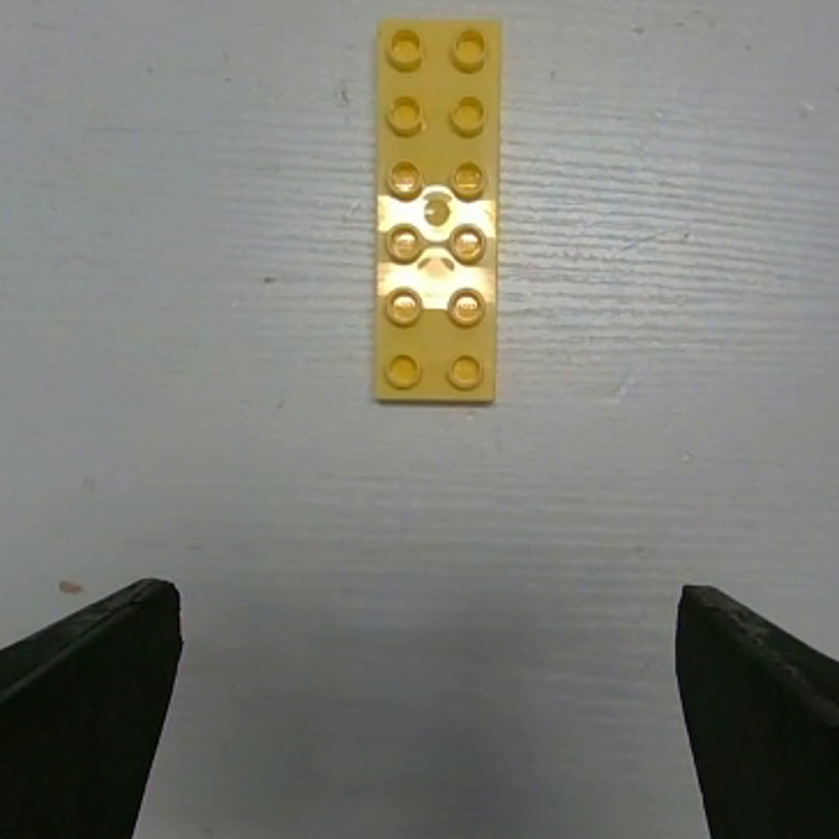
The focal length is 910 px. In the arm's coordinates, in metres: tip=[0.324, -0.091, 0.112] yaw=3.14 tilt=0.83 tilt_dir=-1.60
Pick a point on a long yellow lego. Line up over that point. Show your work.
Long yellow lego: pixel (439, 65)
Going straight down, the gripper lands at: (428, 543)
Error right in the image: about 0.003 m
Error up in the image: about 0.123 m
Image right, in the arm's axes = (cos(yaw), sin(yaw)) = (cos(3.14), sin(3.14)) = (-1.000, 0.002)
Image up, in the arm's axes = (-sin(yaw), cos(yaw)) = (-0.002, -1.000)
Move = error right * image right + error up * image up = 0.003 * (-1.000, 0.002) + 0.123 * (-0.002, -1.000) = (-0.003, -0.123) m
Target = tip + move = (0.324, -0.091) + (-0.003, -0.123) = (0.321, -0.214) m
Length of the move = sqrt((-0.003)^2 + (-0.123)^2) = 0.123 m
Lined up before moving (within 0.02 m)? 0.123 >= 0.02, so no
